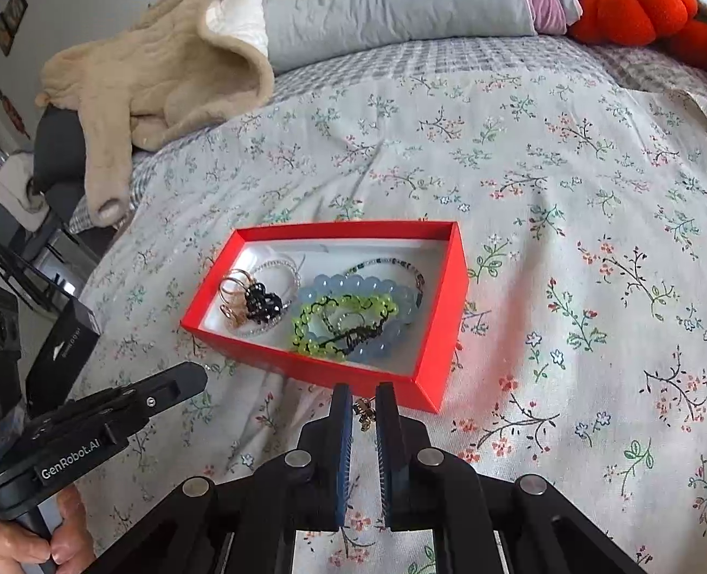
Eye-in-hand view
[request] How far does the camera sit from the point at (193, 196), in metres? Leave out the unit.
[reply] 0.511
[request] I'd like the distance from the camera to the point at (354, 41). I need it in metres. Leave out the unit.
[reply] 0.585
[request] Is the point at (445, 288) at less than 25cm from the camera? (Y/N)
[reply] Y
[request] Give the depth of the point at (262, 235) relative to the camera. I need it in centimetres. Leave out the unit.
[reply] 25.8
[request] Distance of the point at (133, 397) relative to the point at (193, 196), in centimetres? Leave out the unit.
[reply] 45.8
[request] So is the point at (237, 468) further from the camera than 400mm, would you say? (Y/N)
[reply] N
